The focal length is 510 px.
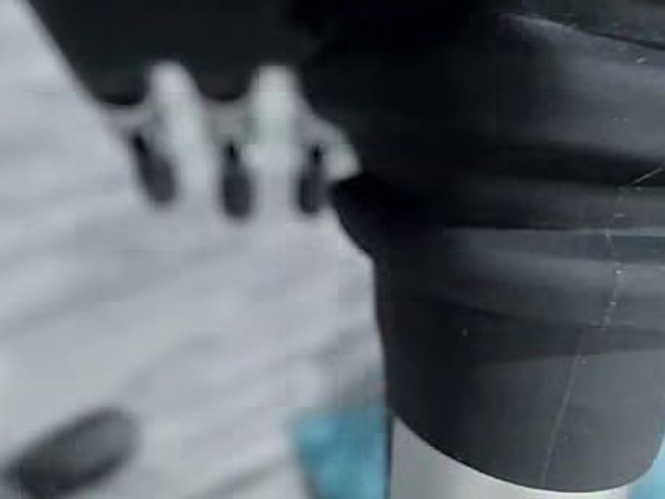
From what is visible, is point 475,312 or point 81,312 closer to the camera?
point 475,312

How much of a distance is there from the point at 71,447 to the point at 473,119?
552 mm

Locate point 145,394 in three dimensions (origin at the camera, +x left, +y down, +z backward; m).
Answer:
(0.201, 0.156, -0.527)

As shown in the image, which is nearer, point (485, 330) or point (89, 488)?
point (485, 330)

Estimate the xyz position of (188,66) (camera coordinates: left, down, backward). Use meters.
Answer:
(0.027, -0.034, -0.100)

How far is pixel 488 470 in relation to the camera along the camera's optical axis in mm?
92

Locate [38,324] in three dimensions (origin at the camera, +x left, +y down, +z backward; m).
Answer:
(0.314, 0.079, -0.524)

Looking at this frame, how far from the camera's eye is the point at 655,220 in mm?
81

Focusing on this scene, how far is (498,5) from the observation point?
70 mm

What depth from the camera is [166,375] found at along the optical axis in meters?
0.539

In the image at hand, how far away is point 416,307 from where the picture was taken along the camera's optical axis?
8.9 centimetres

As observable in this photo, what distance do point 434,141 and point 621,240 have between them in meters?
0.032

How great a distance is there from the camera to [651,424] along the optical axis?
8.9 cm

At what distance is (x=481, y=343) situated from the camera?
0.276ft

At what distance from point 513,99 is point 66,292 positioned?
0.571 meters

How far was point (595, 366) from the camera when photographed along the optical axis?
83 mm

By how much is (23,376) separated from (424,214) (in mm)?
555

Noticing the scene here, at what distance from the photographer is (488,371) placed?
86mm

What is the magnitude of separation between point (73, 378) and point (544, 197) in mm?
552

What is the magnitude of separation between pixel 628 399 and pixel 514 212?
38 mm

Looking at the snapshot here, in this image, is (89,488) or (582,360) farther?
(89,488)
